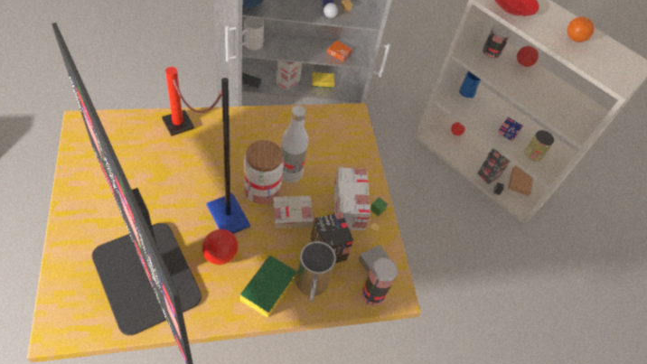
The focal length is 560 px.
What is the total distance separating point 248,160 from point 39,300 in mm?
501

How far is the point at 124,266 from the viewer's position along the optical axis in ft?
3.905

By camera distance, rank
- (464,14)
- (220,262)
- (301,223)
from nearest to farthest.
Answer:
1. (220,262)
2. (301,223)
3. (464,14)

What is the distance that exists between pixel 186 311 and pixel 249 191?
30.0 centimetres

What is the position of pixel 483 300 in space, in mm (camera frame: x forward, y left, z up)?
(2077, -603, -445)

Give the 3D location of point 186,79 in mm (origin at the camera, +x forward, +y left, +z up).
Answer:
(2531, 620, 463)

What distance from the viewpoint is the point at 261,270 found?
1.197m

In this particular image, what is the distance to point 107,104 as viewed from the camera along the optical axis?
2394 mm

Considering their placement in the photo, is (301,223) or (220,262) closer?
(220,262)

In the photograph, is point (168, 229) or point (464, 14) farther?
point (464, 14)

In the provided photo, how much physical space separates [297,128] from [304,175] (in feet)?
0.631

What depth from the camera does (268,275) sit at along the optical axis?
1.192 m

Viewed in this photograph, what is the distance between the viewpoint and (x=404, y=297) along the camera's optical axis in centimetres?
123.7

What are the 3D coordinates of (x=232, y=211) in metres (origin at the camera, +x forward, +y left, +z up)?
(1.293, 0.209, -0.069)

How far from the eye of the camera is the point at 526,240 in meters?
2.255

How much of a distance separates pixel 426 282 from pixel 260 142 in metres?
1.097

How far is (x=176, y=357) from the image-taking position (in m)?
1.829

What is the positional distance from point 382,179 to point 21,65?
6.127 feet

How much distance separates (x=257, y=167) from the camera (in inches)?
47.83

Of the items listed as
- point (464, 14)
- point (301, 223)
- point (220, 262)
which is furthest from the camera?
point (464, 14)

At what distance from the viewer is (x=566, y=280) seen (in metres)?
2.170

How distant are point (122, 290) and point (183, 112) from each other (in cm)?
49.5
